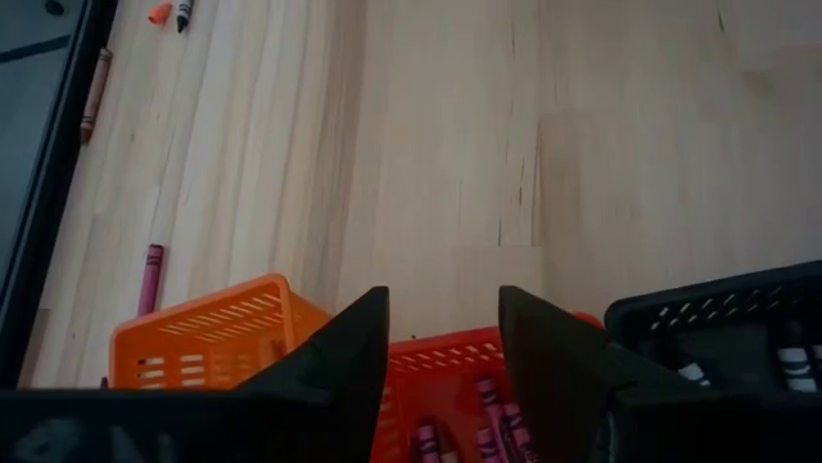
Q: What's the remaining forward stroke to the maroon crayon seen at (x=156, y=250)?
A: In the gripper's forward direction, the gap from the tips to the maroon crayon seen at (x=156, y=250) measures 0.174 metres.
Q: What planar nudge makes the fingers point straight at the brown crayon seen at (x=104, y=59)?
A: Aiming the tool tip at the brown crayon seen at (x=104, y=59) without moving forward requires 0.292 metres to the left and 0.077 metres up.
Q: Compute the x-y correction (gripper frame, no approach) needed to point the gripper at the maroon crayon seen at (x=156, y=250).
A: The in-plane displacement from the gripper axis to the maroon crayon seen at (x=156, y=250) amounts to 0.193 metres to the left and 0.054 metres down.
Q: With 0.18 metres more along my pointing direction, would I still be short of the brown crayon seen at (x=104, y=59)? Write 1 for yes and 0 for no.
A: 1
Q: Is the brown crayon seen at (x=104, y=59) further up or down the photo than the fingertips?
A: The brown crayon seen at (x=104, y=59) is further up in the photo.
